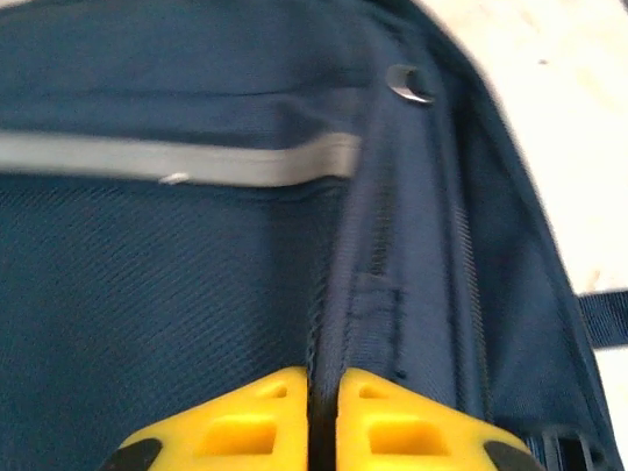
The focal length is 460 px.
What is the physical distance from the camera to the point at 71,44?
0.175m

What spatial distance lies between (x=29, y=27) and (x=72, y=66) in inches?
1.18

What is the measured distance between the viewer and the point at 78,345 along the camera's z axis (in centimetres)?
15.1

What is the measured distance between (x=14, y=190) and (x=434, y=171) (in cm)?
15.0

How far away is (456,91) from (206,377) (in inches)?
5.46

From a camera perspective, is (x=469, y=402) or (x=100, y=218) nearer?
(x=469, y=402)

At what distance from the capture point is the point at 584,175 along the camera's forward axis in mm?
225

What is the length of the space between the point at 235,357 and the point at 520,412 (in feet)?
0.296

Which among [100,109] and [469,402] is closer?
[469,402]

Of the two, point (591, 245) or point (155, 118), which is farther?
point (591, 245)

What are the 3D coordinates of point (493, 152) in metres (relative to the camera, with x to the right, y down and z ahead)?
(0.068, -0.031, 0.172)

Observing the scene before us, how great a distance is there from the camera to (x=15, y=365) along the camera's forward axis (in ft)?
0.510

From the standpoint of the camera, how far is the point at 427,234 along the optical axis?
125 millimetres

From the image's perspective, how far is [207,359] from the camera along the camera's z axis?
0.137 m

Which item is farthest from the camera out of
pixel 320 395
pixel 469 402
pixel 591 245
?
pixel 591 245

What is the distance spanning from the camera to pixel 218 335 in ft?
0.456

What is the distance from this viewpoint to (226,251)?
149 mm

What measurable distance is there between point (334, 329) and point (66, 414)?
0.358 ft

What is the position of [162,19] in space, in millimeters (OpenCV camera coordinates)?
(-59, -83, 175)

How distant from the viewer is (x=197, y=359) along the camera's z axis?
0.138 m

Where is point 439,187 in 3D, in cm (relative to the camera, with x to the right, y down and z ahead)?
(3.6, -1.4, 13.3)

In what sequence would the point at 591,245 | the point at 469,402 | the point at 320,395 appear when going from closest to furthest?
the point at 320,395 < the point at 469,402 < the point at 591,245

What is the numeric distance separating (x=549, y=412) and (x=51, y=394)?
0.160 metres
